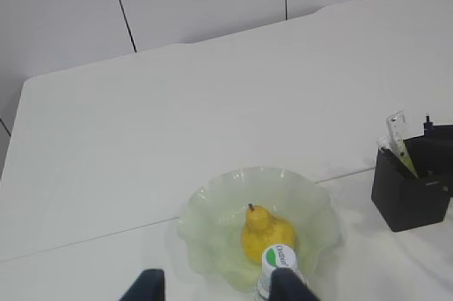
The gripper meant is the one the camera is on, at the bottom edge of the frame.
Measured left/right from the fingertips, the bottle sits 6 cm right.
The axial distance from the jaws to the bottle is 24 cm.
